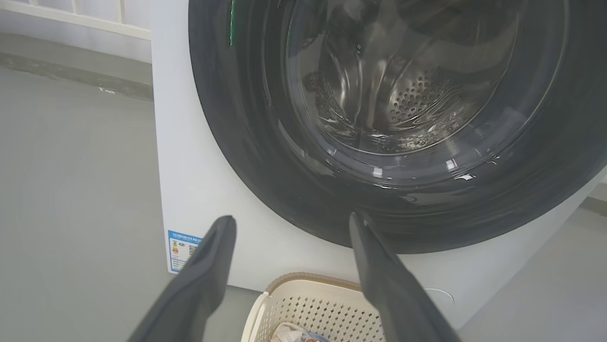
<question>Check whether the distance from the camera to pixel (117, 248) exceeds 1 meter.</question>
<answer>no</answer>
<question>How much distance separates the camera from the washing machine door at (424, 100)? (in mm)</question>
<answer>395 millimeters</answer>
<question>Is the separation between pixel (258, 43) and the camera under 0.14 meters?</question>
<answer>no</answer>
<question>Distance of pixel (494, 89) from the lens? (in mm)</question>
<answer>368 millimeters</answer>
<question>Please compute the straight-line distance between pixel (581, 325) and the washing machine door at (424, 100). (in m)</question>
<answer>0.791 meters</answer>
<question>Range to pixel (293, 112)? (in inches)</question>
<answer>14.7 inches</answer>
